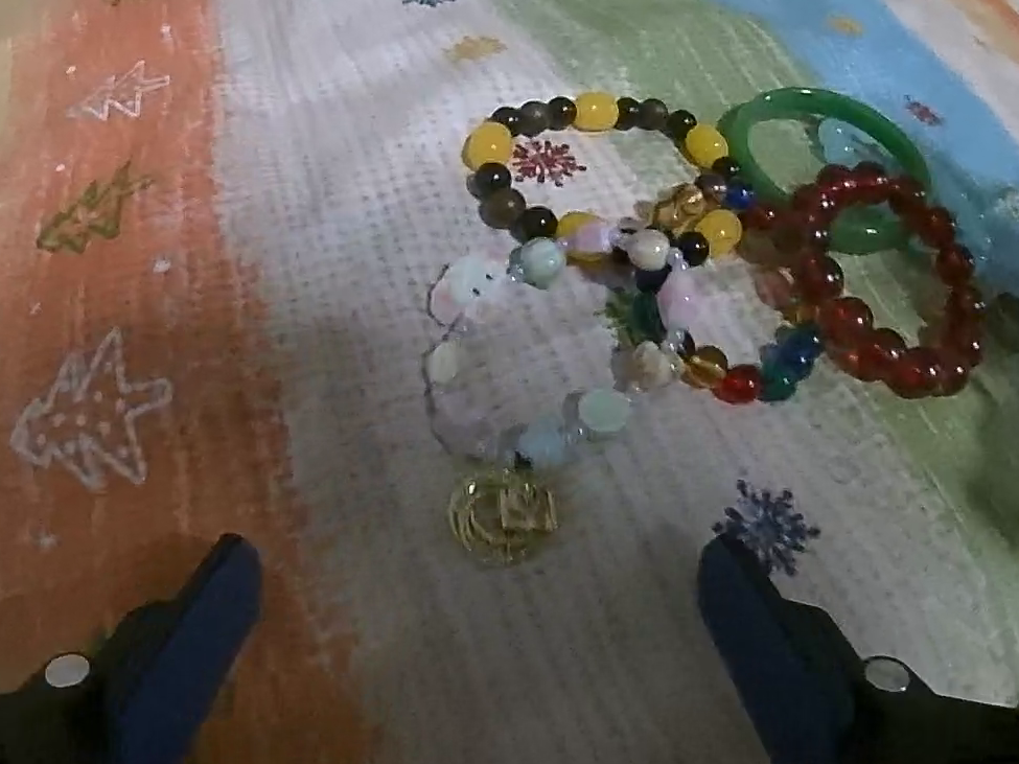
The gold charm at [501, 514] has a width of twenty-one millimetres.
